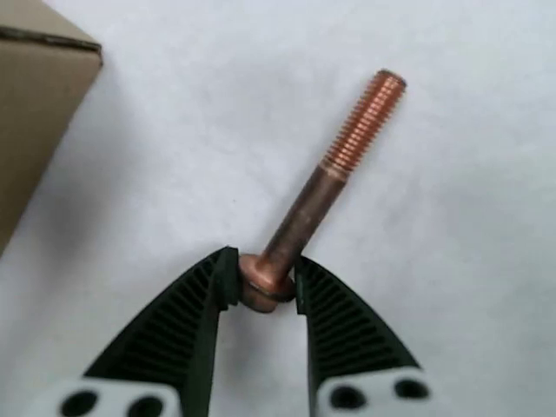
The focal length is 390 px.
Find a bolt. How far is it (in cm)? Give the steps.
Pixel: (321, 186)
Endpoints: (250, 307), (380, 70)
Size in the image = √((380 − 250)² + (307 − 70)²) = 270 px
Actual size ≈ 8.1 cm
Distance = focal length × actual size ÷ size in the image = 390 × 8.1 ÷ 270 = 11.7 cm
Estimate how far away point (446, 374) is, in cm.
13.9
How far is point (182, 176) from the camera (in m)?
0.126
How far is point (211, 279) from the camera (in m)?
0.113
